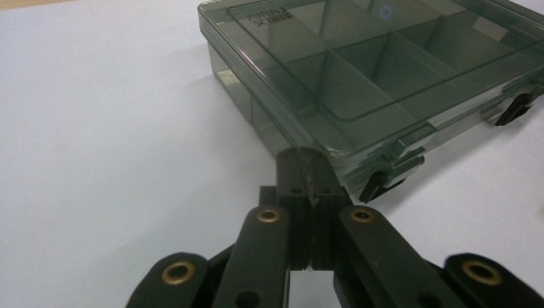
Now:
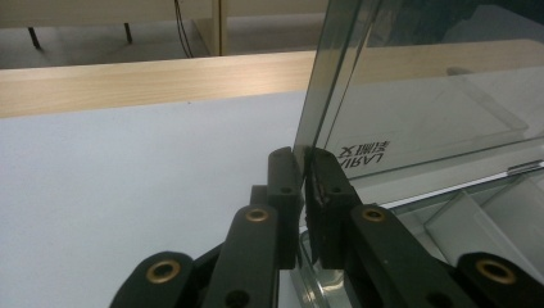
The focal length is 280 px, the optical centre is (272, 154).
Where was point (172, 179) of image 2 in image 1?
[113, 38]
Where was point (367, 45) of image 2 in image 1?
out of view
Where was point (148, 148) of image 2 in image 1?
[88, 24]
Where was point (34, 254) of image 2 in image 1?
[6, 88]
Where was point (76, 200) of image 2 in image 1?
[32, 57]
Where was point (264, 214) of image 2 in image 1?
on the gripper
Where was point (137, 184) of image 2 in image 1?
[84, 44]
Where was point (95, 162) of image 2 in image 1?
[43, 35]
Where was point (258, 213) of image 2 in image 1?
on the gripper
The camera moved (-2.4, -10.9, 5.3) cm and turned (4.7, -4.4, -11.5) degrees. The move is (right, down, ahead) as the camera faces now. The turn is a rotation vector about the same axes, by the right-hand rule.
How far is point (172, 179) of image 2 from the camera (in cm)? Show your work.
Same point in image 1: (113, 38)
Lens distortion: small
Corrected for the turn = (113, 38) rotated by (-4.7, 4.4, 11.5) degrees = (167, 43)
Parallax in y = 43 - 179 = -136 px
Pixels from centre = 43 - 154 = -111 px
Depth = (focal length * move down - pixels from centre * move ahead) / parallax = (280 * (-10.9) - (-111) * 5.3) / (-136) = (-3052 - (-588.3)) / (-136) = -2463.7 / (-136) = 18.1 cm
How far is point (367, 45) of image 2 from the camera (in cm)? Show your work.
Same point in image 1: out of view, so can't triangulate
Depth by eye ≈ 8.9 cm
